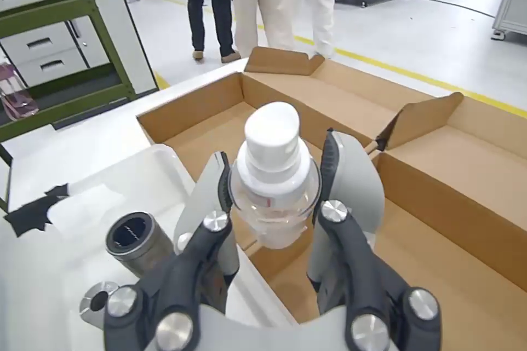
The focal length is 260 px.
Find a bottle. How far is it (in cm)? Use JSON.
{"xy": [19, 104], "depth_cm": 97.5}
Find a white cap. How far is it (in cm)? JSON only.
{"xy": [272, 165], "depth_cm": 8.7}
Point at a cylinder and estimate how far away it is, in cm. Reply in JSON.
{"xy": [129, 233], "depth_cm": 27.9}
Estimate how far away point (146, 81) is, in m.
1.939
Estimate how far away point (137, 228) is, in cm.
28.2
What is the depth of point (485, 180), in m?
0.284
